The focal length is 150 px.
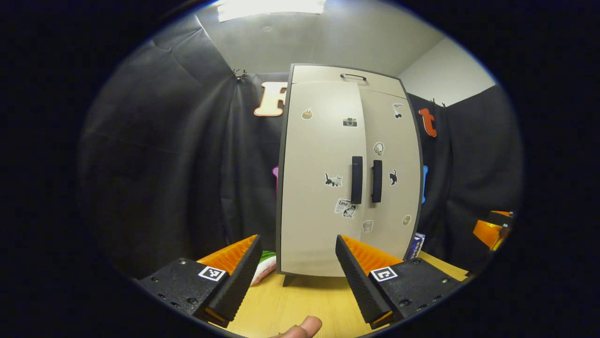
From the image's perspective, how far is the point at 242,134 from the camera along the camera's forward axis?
2.632ft

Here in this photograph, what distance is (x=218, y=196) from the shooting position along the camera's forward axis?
712mm

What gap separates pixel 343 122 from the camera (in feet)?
1.307

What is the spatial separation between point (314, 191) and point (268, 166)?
0.454 metres

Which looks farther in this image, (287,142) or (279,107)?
(279,107)

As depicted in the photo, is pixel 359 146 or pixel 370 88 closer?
pixel 359 146

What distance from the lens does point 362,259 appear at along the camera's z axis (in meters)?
0.090

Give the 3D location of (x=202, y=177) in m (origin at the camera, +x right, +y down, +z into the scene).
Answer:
(-0.450, 0.031, 0.595)

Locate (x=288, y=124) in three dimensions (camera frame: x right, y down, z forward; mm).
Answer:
(-32, -158, 427)

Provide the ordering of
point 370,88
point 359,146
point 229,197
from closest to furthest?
point 359,146
point 370,88
point 229,197

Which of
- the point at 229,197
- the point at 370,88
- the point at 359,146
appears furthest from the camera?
the point at 229,197

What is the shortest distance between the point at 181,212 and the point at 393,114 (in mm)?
907

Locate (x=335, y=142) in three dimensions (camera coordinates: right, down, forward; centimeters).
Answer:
(10.1, -9.2, 39.9)

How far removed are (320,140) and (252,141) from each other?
20.43 inches

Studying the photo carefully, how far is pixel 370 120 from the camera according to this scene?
436mm

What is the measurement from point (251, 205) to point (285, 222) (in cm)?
44.1

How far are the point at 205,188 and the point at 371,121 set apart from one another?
0.766 meters

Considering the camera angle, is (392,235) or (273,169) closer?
(392,235)

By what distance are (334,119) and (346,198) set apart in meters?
0.255

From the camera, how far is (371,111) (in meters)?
0.437

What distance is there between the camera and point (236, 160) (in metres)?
0.795

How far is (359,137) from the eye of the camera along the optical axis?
1.270 ft

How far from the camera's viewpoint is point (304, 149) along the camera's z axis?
1.351ft
